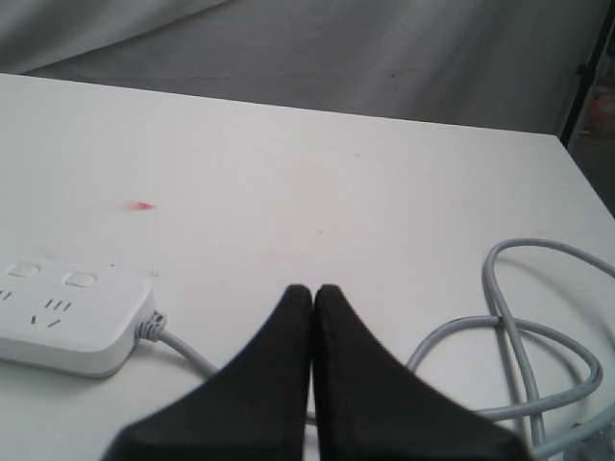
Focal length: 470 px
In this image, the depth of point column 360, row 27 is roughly 110.9 cm.
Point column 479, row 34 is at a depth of 110.4 cm.
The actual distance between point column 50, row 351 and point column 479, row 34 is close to 110.8 cm.
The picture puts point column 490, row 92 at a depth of 118.0 cm.
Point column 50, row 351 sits 28.1 cm from the camera.
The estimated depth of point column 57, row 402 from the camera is 28.8 cm.
